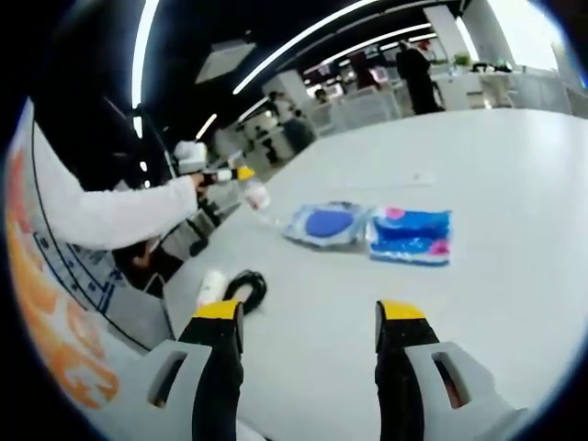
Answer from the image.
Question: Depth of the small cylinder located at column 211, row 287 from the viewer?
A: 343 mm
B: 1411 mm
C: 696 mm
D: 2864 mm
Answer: A

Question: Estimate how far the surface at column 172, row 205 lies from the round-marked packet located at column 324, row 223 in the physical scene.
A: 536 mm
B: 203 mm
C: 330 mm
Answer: C

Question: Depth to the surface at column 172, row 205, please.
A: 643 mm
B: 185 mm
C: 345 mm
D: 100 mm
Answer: C

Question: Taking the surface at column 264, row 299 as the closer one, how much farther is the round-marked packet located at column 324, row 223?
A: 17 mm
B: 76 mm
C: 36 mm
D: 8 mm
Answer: B

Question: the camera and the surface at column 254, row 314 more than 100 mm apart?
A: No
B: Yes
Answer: B

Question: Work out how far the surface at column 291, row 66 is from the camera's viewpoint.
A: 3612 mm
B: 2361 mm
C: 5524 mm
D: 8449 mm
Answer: A

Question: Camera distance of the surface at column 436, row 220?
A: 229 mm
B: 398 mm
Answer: A

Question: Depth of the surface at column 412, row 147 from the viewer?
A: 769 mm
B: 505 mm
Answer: B

